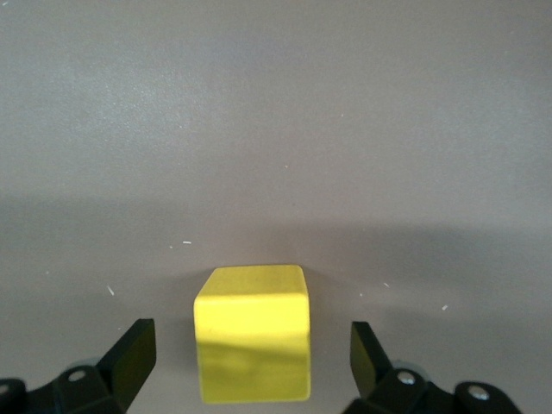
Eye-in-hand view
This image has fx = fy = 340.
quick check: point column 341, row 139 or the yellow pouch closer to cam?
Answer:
I can't tell, because I don't see any yellow pouch.
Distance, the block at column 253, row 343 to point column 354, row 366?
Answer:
0.044 metres
